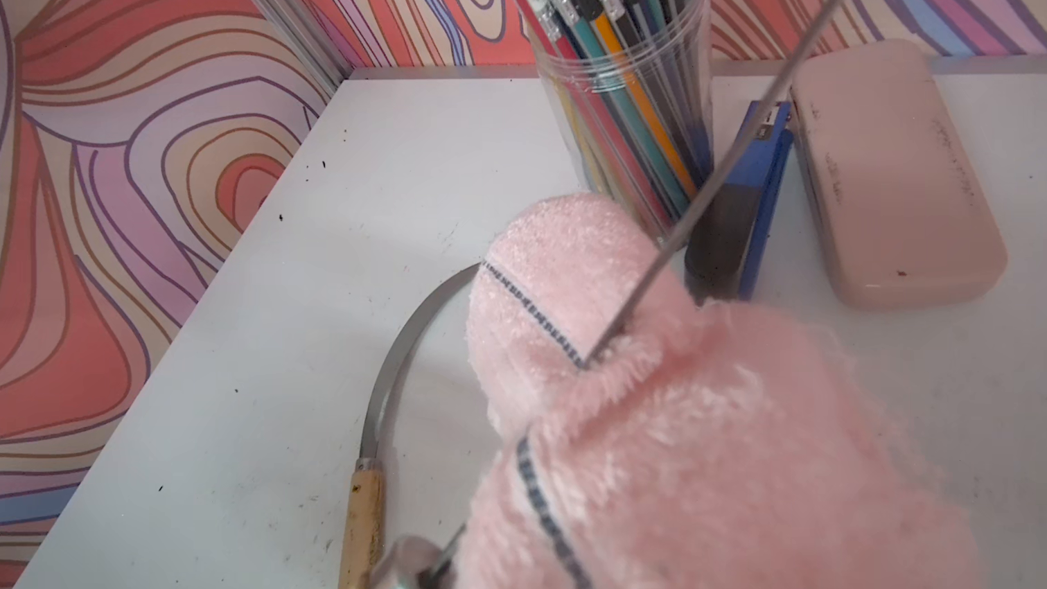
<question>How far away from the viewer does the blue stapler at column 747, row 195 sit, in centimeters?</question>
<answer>It's about 26.3 cm away.</answer>
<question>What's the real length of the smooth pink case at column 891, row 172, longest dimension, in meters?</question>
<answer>I make the smooth pink case at column 891, row 172 about 0.163 m.</answer>
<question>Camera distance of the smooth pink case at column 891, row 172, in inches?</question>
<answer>The smooth pink case at column 891, row 172 sits about 10.1 in away.</answer>
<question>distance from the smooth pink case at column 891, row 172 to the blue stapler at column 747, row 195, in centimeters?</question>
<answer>roughly 7.8 cm</answer>
